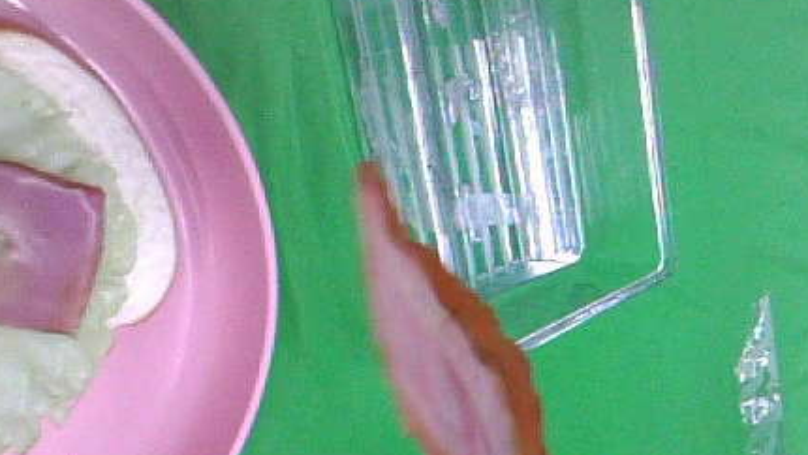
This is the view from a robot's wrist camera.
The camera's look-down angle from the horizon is 51 degrees.
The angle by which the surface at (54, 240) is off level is 27 degrees.
